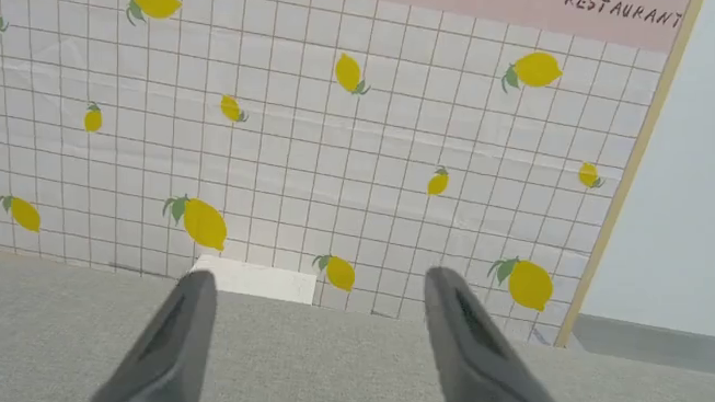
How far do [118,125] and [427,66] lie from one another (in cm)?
51.6

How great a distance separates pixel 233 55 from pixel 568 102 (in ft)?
1.730

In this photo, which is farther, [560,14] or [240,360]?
[560,14]

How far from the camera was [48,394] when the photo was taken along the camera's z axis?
280mm

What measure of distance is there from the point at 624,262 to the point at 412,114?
1.998ft

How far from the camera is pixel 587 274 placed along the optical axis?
968mm

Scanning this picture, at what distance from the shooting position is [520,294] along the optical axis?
979 millimetres

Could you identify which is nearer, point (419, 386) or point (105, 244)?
point (419, 386)

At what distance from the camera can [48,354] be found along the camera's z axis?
31.5cm

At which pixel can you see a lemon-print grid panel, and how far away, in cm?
(258,127), 88.3 cm

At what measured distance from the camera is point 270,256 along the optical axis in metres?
0.960

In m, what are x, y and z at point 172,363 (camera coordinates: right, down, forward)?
(-0.030, 0.026, 0.082)

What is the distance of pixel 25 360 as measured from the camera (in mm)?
305

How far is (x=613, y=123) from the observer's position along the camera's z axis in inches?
34.89

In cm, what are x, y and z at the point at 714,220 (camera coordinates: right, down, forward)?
(71.2, 4.1, 113.1)

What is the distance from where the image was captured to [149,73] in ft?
2.796

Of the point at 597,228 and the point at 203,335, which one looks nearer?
the point at 203,335

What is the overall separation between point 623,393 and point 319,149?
1.968 feet
